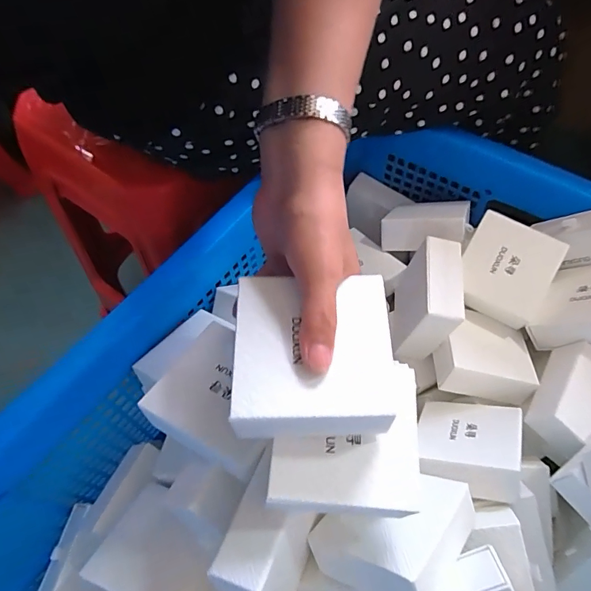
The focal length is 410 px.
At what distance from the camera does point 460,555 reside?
0.263 m

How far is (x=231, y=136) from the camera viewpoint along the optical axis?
1.460 ft

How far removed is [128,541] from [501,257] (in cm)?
44.6

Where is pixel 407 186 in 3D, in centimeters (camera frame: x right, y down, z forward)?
(15.3, -13.9, 57.9)

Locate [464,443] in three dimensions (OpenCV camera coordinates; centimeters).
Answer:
(15.0, 13.3, 34.4)

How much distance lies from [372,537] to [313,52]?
0.304 m

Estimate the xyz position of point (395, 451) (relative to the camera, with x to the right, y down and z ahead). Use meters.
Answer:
(0.061, 0.096, 0.238)

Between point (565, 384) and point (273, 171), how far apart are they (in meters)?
0.316

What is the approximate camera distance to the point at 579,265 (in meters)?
0.436

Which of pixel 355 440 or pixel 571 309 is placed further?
pixel 571 309

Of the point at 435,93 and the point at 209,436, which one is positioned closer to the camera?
the point at 209,436

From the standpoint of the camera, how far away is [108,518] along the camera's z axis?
0.356 metres

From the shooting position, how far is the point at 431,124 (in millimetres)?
492

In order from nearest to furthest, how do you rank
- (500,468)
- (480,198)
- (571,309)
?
(500,468) → (571,309) → (480,198)

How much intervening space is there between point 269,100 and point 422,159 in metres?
0.328

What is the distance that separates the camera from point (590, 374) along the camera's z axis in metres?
0.371

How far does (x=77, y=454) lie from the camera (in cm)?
37.3

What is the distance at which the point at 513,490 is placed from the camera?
304mm

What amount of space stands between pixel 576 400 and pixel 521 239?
0.561ft

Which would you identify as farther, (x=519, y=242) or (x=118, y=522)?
(x=519, y=242)

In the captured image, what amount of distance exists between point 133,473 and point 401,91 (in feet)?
1.501

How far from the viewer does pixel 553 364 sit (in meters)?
0.390

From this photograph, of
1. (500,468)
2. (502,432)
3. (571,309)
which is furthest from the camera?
(571,309)
